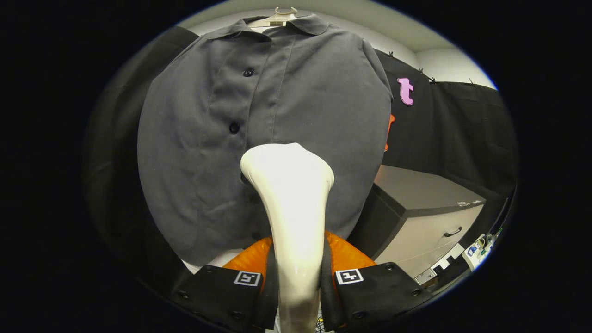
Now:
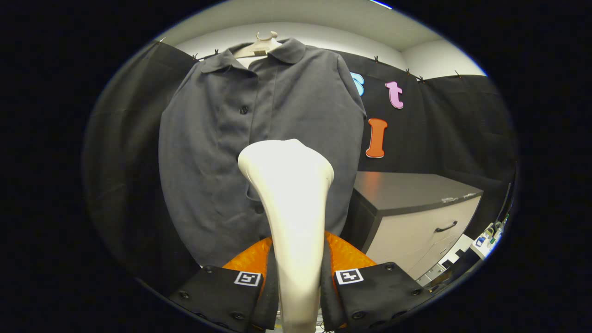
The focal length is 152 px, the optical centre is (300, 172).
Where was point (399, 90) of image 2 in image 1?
[411, 87]
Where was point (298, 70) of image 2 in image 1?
[320, 41]
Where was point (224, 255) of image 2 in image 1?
[208, 251]
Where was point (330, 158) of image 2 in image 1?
[351, 141]
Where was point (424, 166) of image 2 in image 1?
[425, 166]
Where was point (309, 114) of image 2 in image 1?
[330, 85]
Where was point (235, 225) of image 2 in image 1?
[220, 217]
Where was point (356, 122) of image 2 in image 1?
[383, 103]
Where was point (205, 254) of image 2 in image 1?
[185, 248]
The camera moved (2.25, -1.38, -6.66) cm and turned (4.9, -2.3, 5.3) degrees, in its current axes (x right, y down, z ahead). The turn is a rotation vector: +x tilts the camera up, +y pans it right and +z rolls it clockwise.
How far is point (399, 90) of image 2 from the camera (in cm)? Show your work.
Match in image 1: (411, 87)
Lens distortion: too large to triangulate
Estimated depth ≈ 94.4 cm
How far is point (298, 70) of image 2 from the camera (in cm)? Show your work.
Match in image 1: (320, 41)
Lens distortion: too large to triangulate
Estimated depth ≈ 26.0 cm
